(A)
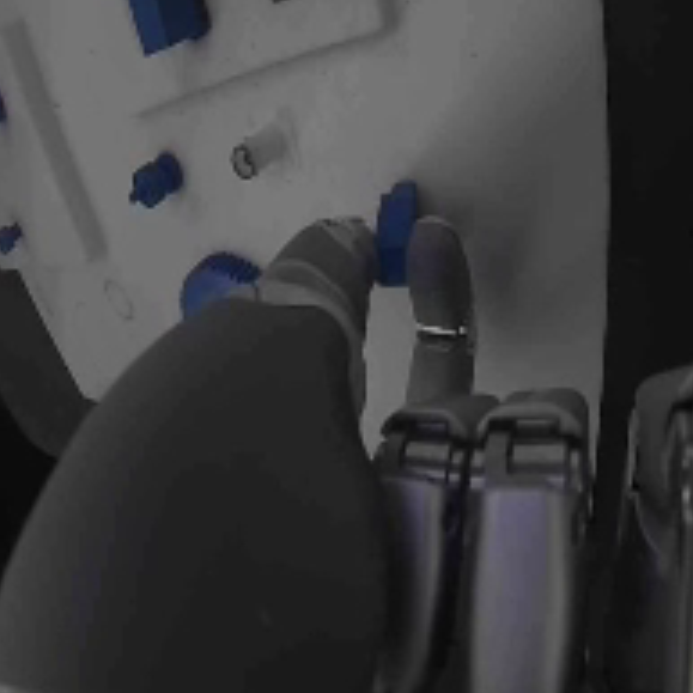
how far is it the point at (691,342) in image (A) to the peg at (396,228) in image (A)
94 mm

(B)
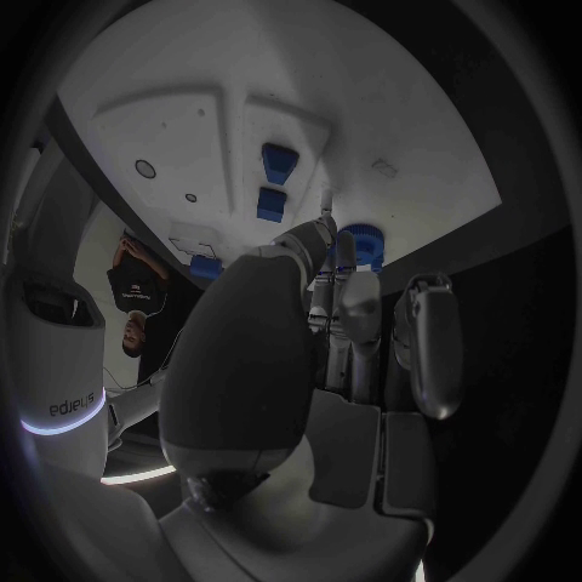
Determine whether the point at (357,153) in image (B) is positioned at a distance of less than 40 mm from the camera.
no

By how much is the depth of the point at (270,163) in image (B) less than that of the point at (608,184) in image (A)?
30 mm

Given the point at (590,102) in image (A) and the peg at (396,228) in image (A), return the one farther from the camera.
the peg at (396,228) in image (A)

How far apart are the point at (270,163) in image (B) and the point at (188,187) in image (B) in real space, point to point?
90 mm

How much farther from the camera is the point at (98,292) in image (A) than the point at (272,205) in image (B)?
150 mm

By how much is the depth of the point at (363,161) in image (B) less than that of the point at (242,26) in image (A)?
32 mm

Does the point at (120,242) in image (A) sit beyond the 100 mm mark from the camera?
yes

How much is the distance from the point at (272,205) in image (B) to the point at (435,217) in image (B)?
159 mm

